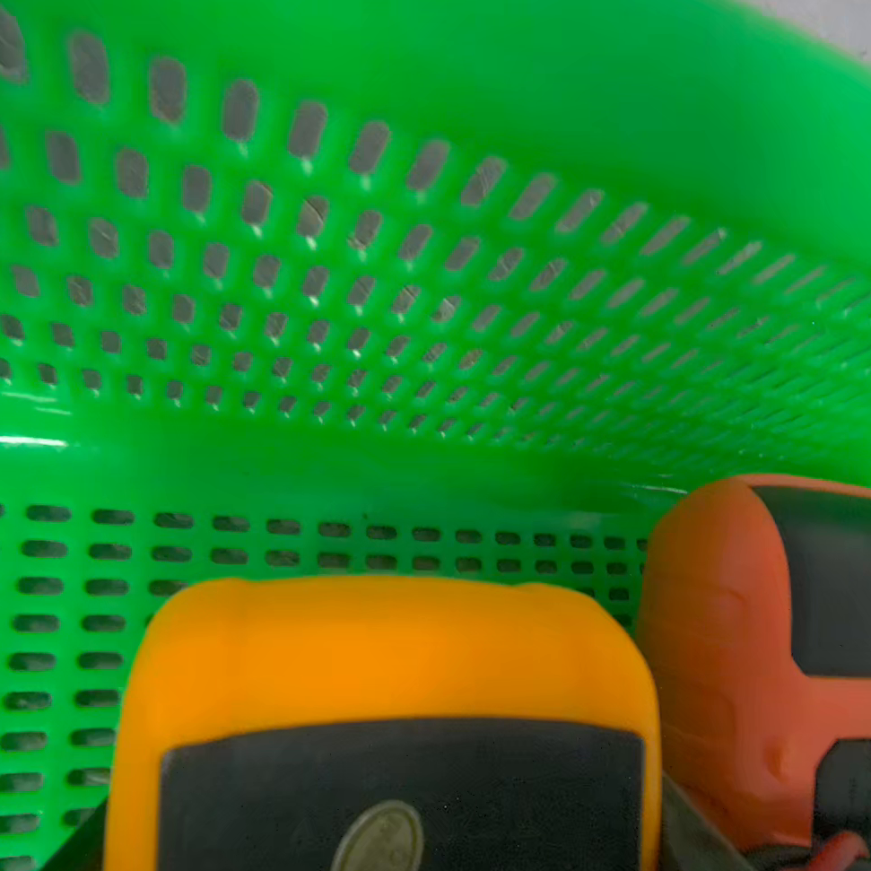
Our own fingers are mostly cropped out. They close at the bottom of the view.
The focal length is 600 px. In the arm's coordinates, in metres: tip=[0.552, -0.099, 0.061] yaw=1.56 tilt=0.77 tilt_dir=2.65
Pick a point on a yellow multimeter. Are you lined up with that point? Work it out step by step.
Yellow multimeter: at (386, 798)
Where the gripper would land if it went straight down: (389, 813)
Offset right in the image ≈ -0.013 m
Offset up in the image ≈ 0.011 m
Image right, in the arm's axes = (cos(yaw), sin(yaw)) = (cos(1.56), sin(1.56)) = (0.011, 1.000)
Image up, in the arm's axes = (-sin(yaw), cos(yaw)) = (-1.000, 0.011)
Move = offset right × image right + offset up × image up = -0.013 × (0.011, 1.000) + 0.011 × (-1.000, 0.011) = (-0.011, -0.013) m
Goal = tip + move = (0.552, -0.099) + (-0.011, -0.013) = (0.541, -0.112) m
Length of the move = √((-0.011)² + (-0.013)²) = 0.017 m
Lined up (within 0.02 m)? 0.017 < 0.02, so yes
